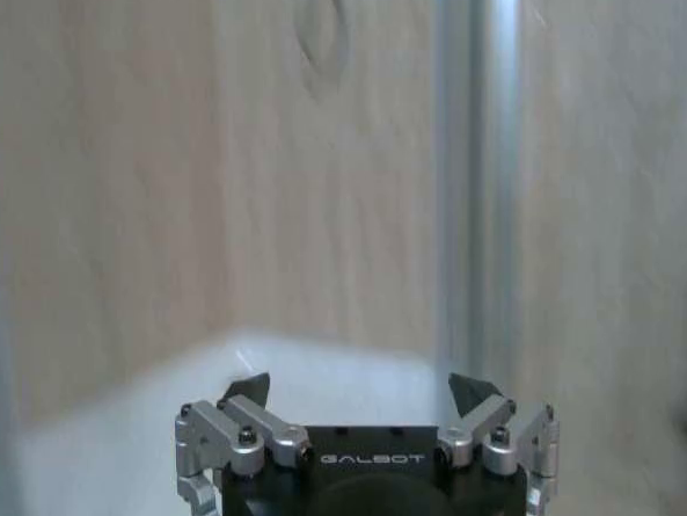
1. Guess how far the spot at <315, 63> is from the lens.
Close to 828 mm.
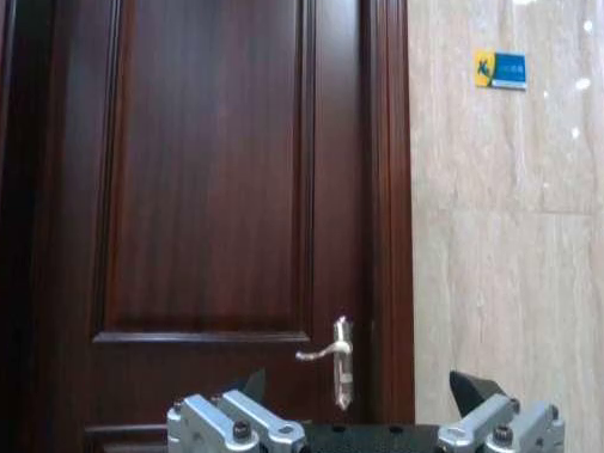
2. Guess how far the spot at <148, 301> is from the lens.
Close to 833 mm.
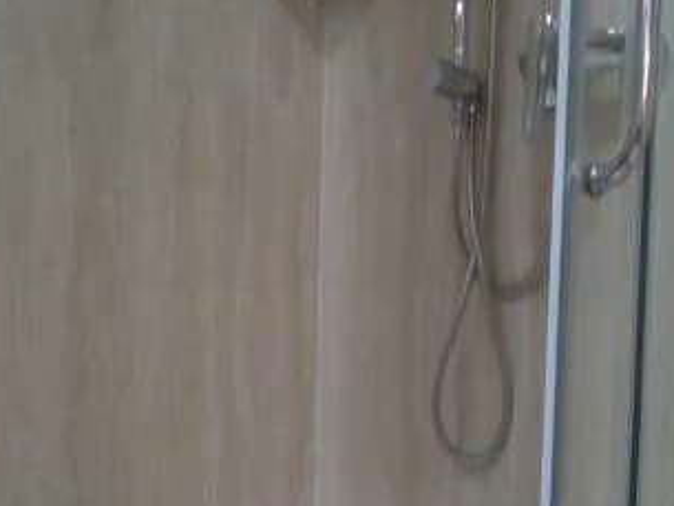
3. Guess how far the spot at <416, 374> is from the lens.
Close to 1200 mm.
